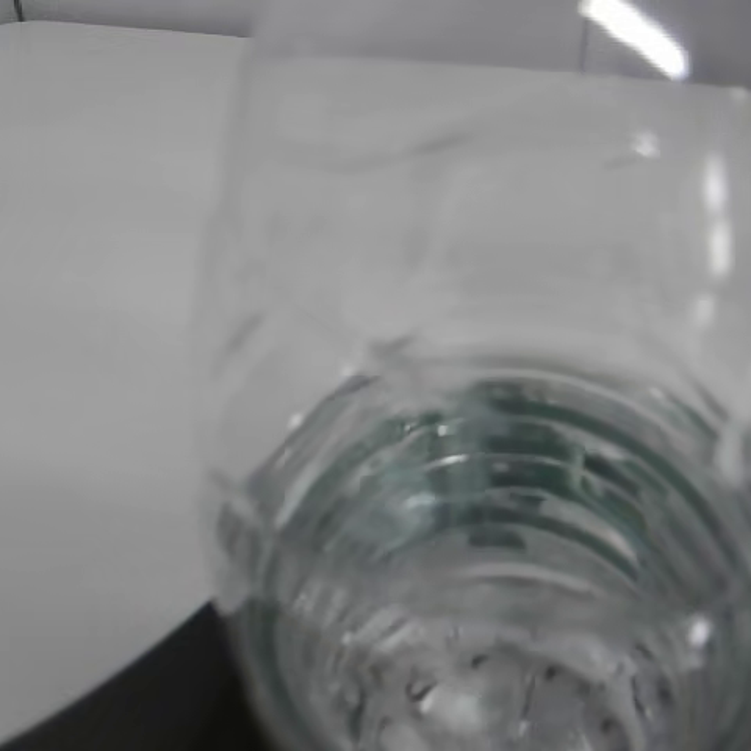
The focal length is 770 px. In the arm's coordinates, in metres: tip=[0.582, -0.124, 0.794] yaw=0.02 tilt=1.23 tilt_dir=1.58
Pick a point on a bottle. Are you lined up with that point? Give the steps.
Bottle: at (534, 438)
Where the gripper would land, going straight down: (491, 737)
Error right in the picture ≈ 0.010 m
Error up in the picture ≈ 0.067 m
Picture right, in the arm's axes = (cos(yaw), sin(yaw)) = (cos(0.02), sin(0.02)) = (1.000, 0.020)
Picture up, in the arm's axes = (-sin(yaw), cos(yaw)) = (-0.020, 1.000)
Move = error right · picture right + error up · picture up = 0.010 · (1.000, 0.020) + 0.067 · (-0.020, 1.000) = (0.009, 0.067) m
Goal = tip + move = (0.582, -0.124) + (0.009, 0.067) = (0.591, -0.057) m
Length of the move = √(0.009² + 0.067²) = 0.068 m
Lined up (within 0.02 m)? 0.068 ≥ 0.02, so no
